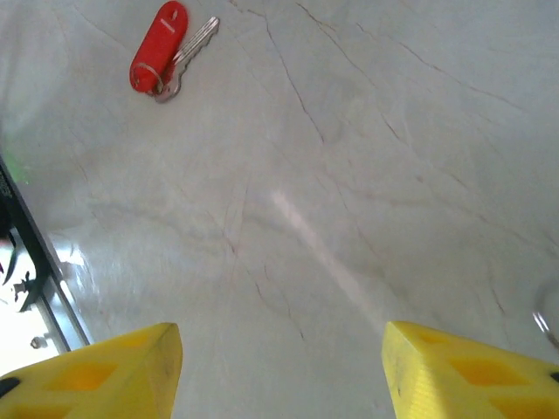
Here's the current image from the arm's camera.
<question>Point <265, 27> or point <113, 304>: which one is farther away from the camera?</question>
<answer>point <113, 304></answer>
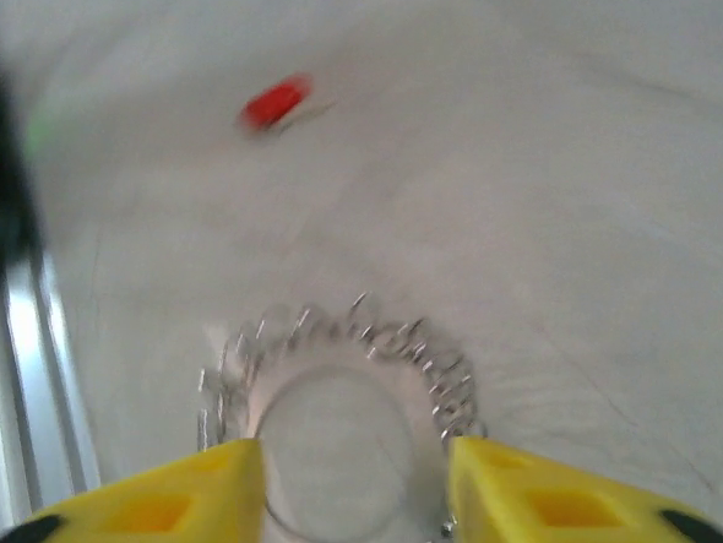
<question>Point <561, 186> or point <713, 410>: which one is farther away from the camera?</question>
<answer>point <561, 186></answer>
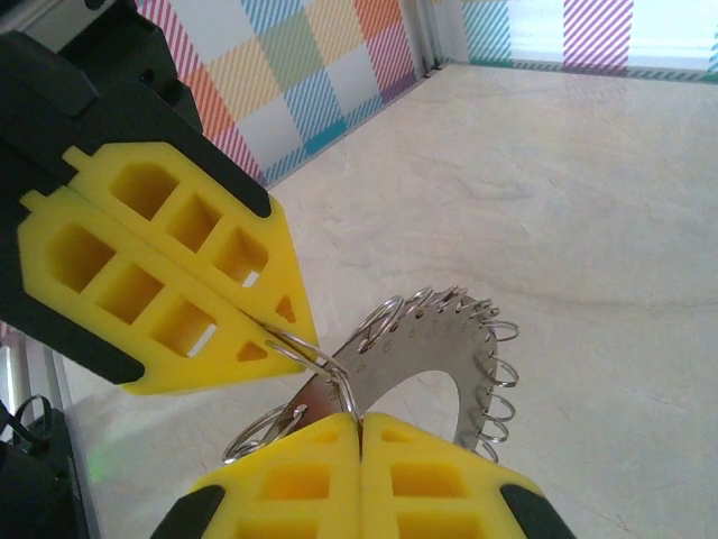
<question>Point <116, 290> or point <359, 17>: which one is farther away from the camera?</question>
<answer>point <359, 17></answer>
